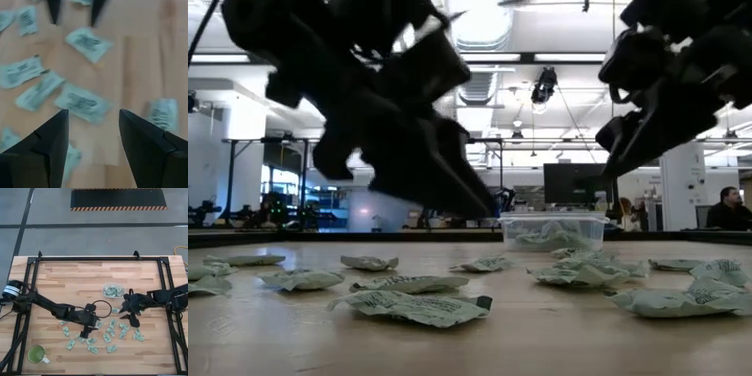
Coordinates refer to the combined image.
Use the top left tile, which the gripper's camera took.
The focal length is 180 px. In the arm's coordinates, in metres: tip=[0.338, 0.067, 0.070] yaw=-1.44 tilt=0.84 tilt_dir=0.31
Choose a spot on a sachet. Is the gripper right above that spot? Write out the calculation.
Sachet: at (82, 103)
Going straight down, the gripper lands at: (107, 141)
Error right in the picture: about -0.023 m
Error up in the picture: about 0.040 m
Picture right, in the arm's axes = (cos(yaw), sin(yaw)) = (cos(-1.44), sin(-1.44)) = (0.130, -0.991)
Picture up, in the arm's axes = (-sin(yaw), cos(yaw)) = (0.991, 0.130)
Move = error right * picture right + error up * picture up = -0.023 * (0.130, -0.991) + 0.040 * (0.991, 0.130) = (0.037, 0.028) m
Goal = tip + move = (0.338, 0.067) + (0.037, 0.028) = (0.375, 0.095) m
Length of the move = sqrt(0.037^2 + 0.028^2) = 0.046 m
Lined up (within 0.02 m)? 0.046 >= 0.02, so no
